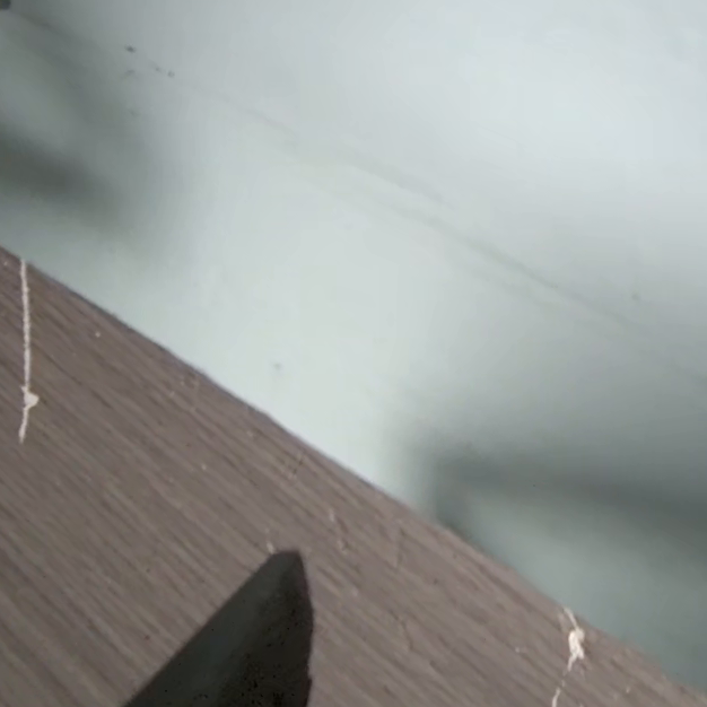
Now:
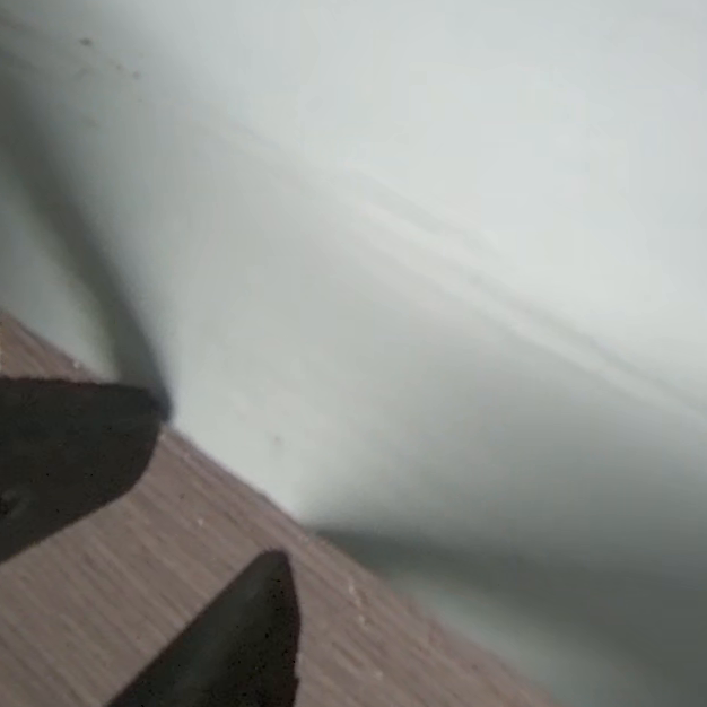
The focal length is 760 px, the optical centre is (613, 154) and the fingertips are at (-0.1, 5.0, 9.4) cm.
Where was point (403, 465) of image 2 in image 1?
[380, 378]
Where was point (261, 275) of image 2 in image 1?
[259, 231]
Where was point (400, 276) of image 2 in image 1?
[367, 227]
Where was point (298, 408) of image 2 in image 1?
[295, 337]
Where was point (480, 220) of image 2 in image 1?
[427, 182]
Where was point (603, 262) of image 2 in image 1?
[518, 211]
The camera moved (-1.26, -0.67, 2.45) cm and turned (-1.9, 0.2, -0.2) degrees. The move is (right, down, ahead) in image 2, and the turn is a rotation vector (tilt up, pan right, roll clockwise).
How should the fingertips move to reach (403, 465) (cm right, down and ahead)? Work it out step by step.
Match in image 1: (380, 378)
Lens distortion: small
With the camera's turn undone = (380, 378) rotated by (1.9, -0.2, 0.2) degrees = (379, 350)
Shift in y = 350 - 465 = -115 px
Pixels from centre = 350 - 154 = 196 px
Depth = (focal length * move down - pixels from centre * move ahead) / shift = (760 * (-0.67) - 196 * 2.45) / (-115) = (-509.2 - 480.2) / (-115) = -989.4 / (-115) = 8.6 cm
Right of the camera: about -2.4 cm
Down from the camera: about 3.3 cm
Offset = (right, down, depth) - fingertips = (-2.4, 3.3, 8.6) - (-0.1, 5.0, 9.4) = (-2.3, -1.7, -0.8) cm
Between the fingers? no
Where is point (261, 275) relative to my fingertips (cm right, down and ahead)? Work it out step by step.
Match in image 1: (259, 231)
Lens distortion: small
With the camera's turn undone = (259, 231) rotated by (1.9, -0.2, 0.2) degrees = (257, 204)
Shift in y = 204 - 275 = -71 px
Pixels from centre = 204 - 154 = 50 px
Depth = (focal length * move down - pixels from centre * move ahead) / shift = (760 * (-0.67) - 50 * 2.45) / (-71) = (-509.2 - 122.5) / (-71) = -631.7 / (-71) = 8.9 cm
Right of the camera = (x - centre x) * depth / focal length = (261 - 613) * 8.9 / 760 = -4.1 cm
Down from the camera = (y - centre y) * depth / focal length = (275 - 154) * 8.9 / 760 = 1.4 cm
Offset = (right, down, depth) - fingertips = (-4.1, 1.4, 8.9) - (-0.1, 5.0, 9.4) = (-4.0, -3.6, -0.5) cm
Between the fingers? no
